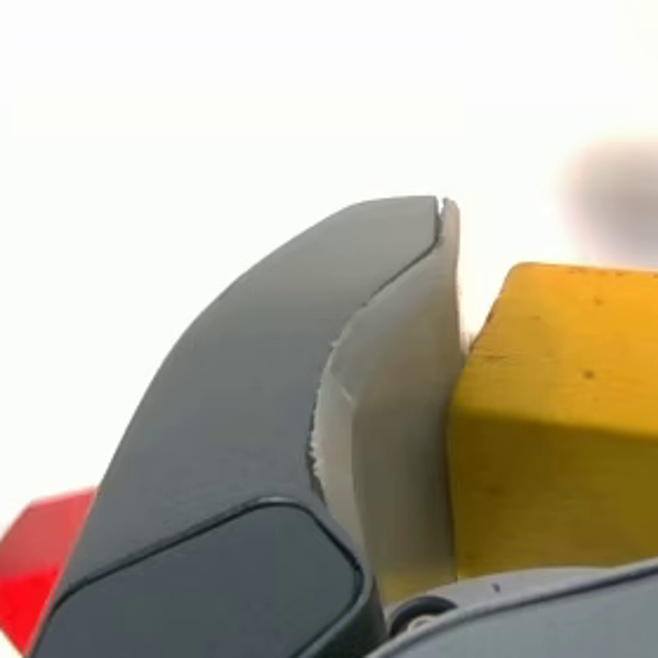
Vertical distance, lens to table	0.221 m
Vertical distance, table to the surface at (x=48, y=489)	0.000 m
